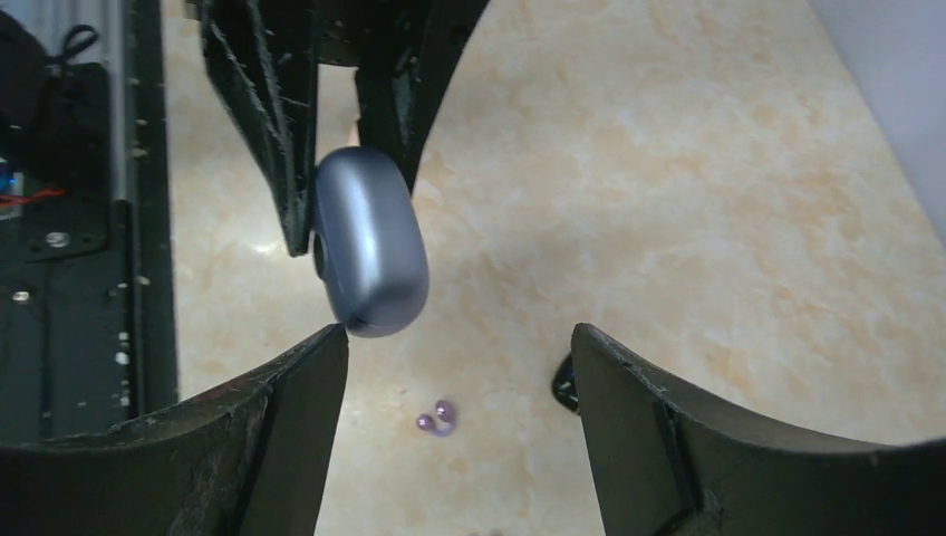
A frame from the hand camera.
1. Distance the end effector must still advance to draw even with the smooth grey-blue oval case at x=369, y=251? Measure in cm.
1.6 cm
2. aim check on the smooth grey-blue oval case at x=369, y=251, tolerance 2 cm
Write 1 for yes and 0 for no.
0
